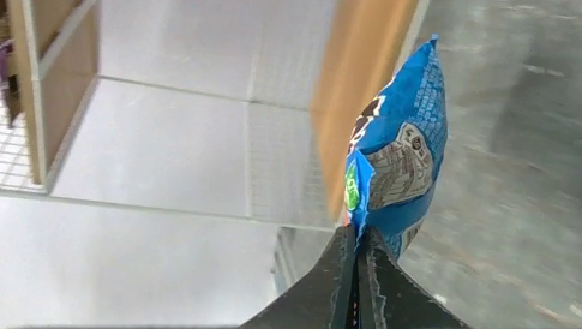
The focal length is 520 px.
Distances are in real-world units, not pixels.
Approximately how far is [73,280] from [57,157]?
1.123 ft

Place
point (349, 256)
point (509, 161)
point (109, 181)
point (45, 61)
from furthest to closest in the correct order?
point (109, 181) > point (45, 61) > point (509, 161) > point (349, 256)

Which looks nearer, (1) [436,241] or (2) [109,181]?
(1) [436,241]

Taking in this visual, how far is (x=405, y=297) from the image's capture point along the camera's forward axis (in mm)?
88

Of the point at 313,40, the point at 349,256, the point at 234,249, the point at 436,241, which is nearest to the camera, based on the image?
the point at 349,256

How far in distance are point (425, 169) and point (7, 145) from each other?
0.415 meters

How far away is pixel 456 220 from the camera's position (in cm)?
26.7

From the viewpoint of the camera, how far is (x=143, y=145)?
0.691 meters

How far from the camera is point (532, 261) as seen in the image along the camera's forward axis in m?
0.202

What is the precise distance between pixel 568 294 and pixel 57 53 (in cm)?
37.5

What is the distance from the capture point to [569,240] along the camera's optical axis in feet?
0.597

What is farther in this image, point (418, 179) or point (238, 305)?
point (238, 305)

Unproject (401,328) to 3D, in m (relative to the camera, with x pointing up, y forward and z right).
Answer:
(-0.024, 0.074, 0.016)

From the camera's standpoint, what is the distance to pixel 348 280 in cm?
9.8

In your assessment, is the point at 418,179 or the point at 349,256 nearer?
the point at 349,256

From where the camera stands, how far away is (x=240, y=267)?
76.7cm

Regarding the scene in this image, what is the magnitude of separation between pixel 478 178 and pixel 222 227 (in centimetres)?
53.2

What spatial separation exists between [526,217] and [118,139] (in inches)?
22.47

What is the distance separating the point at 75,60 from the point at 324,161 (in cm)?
23.3

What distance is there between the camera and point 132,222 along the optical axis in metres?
0.722

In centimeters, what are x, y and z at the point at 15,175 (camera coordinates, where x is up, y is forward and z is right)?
(-0.9, 43.5, -21.2)

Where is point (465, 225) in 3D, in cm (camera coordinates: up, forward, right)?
(-3.1, 25.9, 9.0)

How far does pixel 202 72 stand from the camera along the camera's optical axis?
67.1 cm
